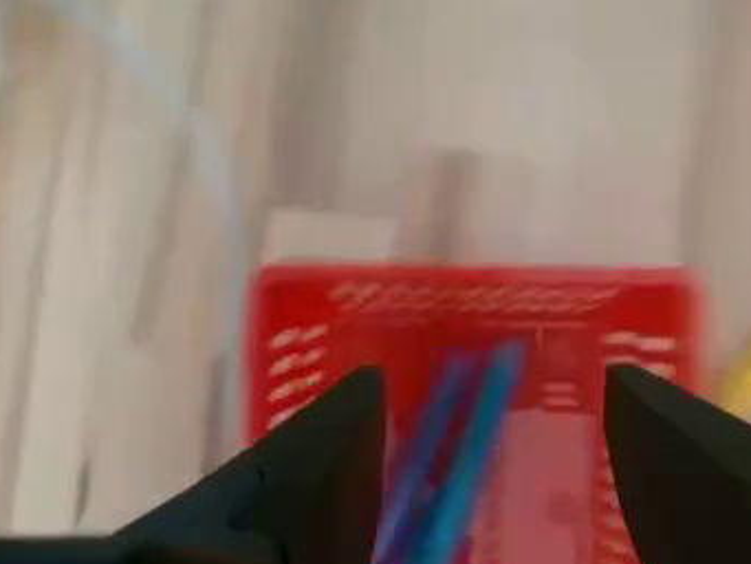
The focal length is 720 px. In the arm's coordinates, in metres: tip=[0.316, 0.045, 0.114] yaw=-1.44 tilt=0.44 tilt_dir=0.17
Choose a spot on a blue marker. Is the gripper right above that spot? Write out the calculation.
Blue marker: at (463, 452)
Where the gripper would land: (476, 373)
Offset right in the picture ≈ -0.004 m
Offset up in the picture ≈ -0.025 m
Picture right, in the arm's axes = (cos(yaw), sin(yaw)) = (cos(-1.44), sin(-1.44)) = (0.130, -0.991)
Picture up, in the arm's axes = (-sin(yaw), cos(yaw)) = (0.991, 0.130)
Move = offset right * picture right + offset up * picture up = -0.004 * (0.130, -0.991) + (-0.025) * (0.991, 0.130) = (-0.025, 0.001) m
Goal = tip + move = (0.316, 0.045) + (-0.025, 0.001) = (0.291, 0.046) m
Length of the move = sqrt((-0.025)^2 + 0.001^2) = 0.025 m
Lined up (within 0.02 m)? 0.025 >= 0.02, so no
